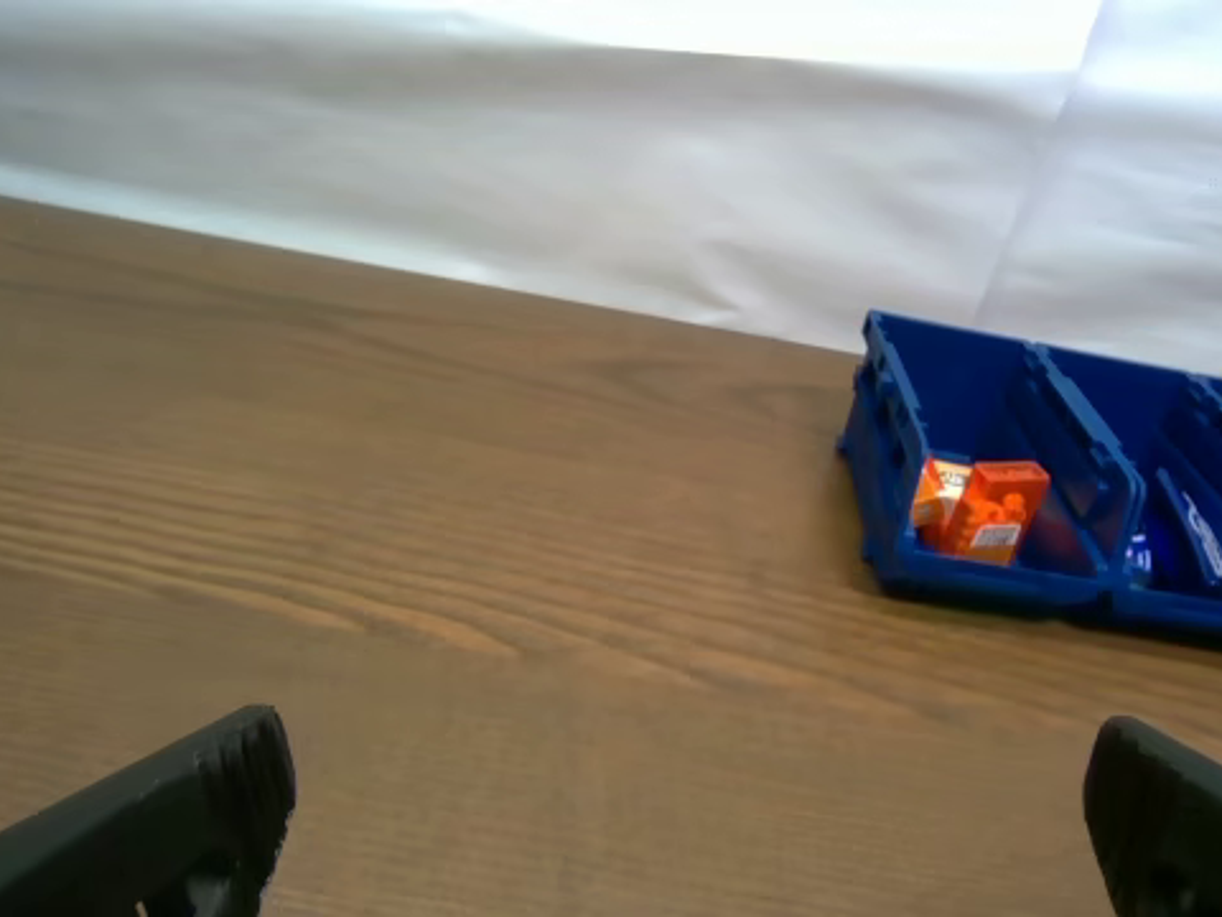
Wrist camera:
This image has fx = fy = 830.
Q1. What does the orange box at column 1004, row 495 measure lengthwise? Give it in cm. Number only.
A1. 5.0

